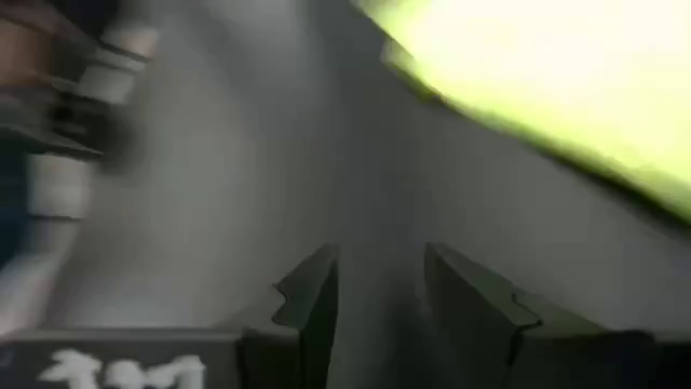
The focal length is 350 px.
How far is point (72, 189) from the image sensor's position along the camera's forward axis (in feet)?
0.794

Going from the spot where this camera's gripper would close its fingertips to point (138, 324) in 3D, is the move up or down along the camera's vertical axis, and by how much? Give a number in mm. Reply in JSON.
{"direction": "down", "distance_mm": 46}

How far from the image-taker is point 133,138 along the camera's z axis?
0.234 metres

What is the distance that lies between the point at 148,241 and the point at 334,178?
114 mm

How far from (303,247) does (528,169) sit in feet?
0.308

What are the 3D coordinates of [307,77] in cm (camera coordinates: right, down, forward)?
(-2.2, -6.4, 18.9)

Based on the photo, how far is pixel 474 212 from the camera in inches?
5.08

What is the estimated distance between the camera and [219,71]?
8.74 inches

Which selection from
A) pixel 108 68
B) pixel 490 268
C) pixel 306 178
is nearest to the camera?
pixel 490 268

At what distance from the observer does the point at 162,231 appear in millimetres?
191

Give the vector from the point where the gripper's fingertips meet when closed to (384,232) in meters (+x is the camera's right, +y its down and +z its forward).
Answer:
(0.004, -0.004, 0.031)

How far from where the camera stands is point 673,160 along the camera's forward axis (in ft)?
0.344

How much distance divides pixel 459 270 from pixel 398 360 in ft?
0.184

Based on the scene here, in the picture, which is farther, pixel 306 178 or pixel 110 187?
pixel 110 187

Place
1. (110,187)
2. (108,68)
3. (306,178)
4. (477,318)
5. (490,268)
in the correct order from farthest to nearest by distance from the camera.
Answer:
(108,68), (110,187), (306,178), (490,268), (477,318)

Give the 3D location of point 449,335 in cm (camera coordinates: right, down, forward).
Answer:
(2.5, 3.5, 8.7)

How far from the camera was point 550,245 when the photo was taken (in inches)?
4.55

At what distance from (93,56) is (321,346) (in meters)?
0.334

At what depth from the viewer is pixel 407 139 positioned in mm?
151

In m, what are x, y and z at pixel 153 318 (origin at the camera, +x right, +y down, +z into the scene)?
(-0.096, 0.060, 0.172)

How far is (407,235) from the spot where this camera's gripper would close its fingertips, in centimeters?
3.0

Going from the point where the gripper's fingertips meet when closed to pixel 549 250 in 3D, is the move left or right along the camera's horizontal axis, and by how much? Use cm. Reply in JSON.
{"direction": "right", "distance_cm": 5.6}

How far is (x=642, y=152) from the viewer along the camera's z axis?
0.108 m

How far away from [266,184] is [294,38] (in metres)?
0.092

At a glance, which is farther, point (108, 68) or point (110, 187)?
point (108, 68)

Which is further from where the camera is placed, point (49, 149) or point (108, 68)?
point (108, 68)

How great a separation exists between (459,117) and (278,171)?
0.288 ft
